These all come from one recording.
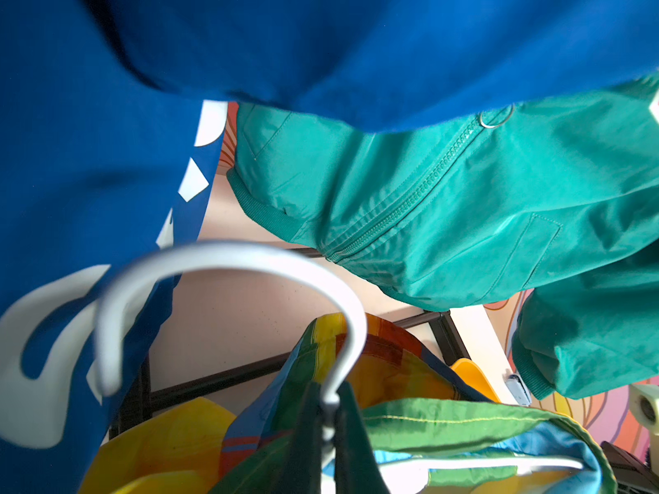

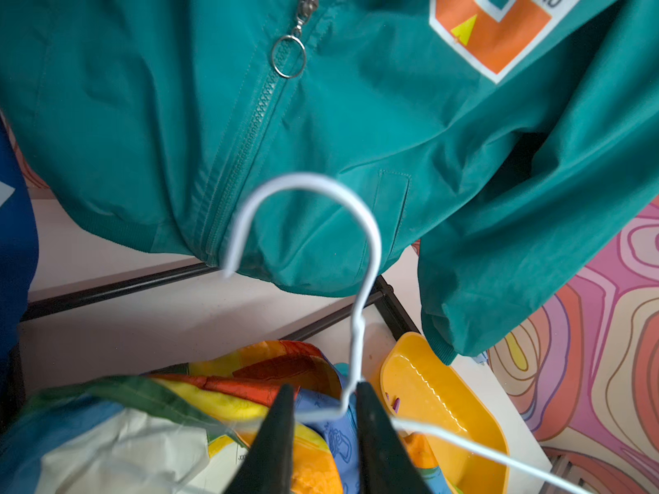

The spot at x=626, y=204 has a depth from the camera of 16.8 cm.
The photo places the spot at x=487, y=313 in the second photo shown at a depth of 23.7 cm.
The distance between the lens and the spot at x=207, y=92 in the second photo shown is 15.3 cm.
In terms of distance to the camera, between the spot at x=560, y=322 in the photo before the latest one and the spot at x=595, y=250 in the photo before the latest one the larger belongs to the spot at x=560, y=322 in the photo before the latest one.
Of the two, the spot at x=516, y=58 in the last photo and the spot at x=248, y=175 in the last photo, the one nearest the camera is the spot at x=516, y=58 in the last photo.
